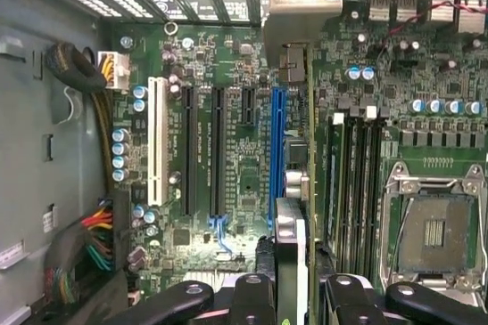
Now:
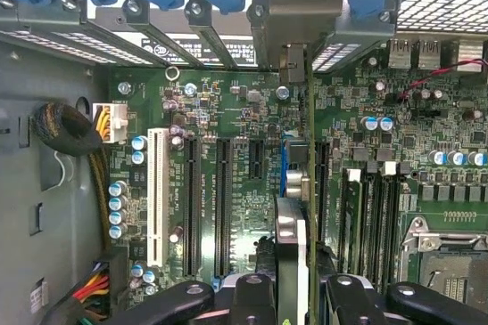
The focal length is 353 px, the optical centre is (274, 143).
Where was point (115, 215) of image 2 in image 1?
[118, 159]
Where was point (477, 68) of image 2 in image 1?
[449, 16]
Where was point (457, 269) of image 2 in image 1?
[435, 211]
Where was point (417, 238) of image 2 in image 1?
[398, 181]
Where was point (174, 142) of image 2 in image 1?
[172, 89]
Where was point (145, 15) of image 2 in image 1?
out of view
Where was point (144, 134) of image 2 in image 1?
[145, 83]
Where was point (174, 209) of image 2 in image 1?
[172, 155]
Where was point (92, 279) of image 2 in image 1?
[97, 212]
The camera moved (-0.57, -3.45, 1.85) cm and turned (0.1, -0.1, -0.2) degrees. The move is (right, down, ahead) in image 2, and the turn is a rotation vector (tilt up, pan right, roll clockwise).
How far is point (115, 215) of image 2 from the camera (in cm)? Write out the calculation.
Same point in image 1: (118, 159)
Lens distortion: small
Without the rotation = (118, 159) rotated by (-0.1, 0.1, 0.2) degrees = (119, 159)
Parallax in y = 159 - 215 = -56 px
Pixels from centre = 159 - 143 = 16 px
Depth = (focal length · move down - pixels from centre · move ahead) / parallax = (353 · (-3.45) - 16 · 1.85) / (-56) = (-1217.85 - 29.6) / (-56) = -1247.45 / (-56) = 22.3 cm
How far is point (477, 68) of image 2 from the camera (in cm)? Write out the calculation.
Same point in image 1: (449, 16)
Lens distortion: small
Without the rotation = (449, 16) rotated by (-0.1, 0.1, 0.2) degrees = (450, 17)
Parallax in y = 17 - 68 = -51 px
Pixels from centre = 17 - 143 = -126 px
Depth = (focal length · move down - pixels from centre · move ahead) / parallax = (353 · (-3.45) - (-126) · 1.85) / (-51) = (-1217.85 - (-233.1)) / (-51) = -984.75 / (-51) = 19.3 cm
